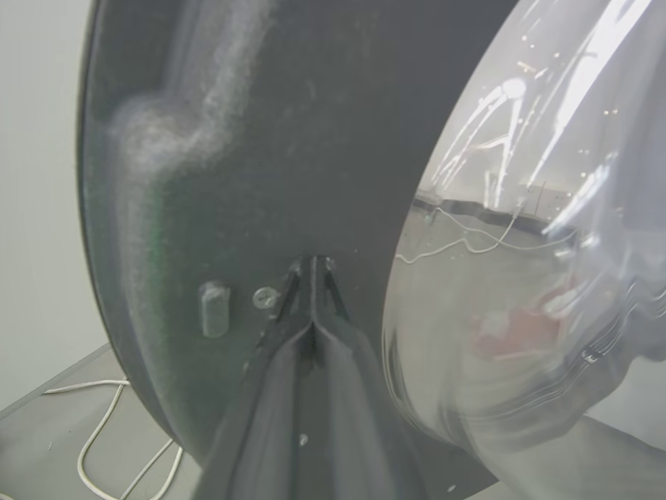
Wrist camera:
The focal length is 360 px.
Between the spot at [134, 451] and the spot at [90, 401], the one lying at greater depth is the spot at [90, 401].
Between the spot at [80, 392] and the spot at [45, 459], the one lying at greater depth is the spot at [80, 392].
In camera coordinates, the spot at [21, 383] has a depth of 68.6 centimetres.
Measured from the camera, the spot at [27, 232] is 60.7 centimetres away.
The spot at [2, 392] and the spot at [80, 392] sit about 13.6 centimetres from each other.
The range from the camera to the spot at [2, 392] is 66.2 centimetres.
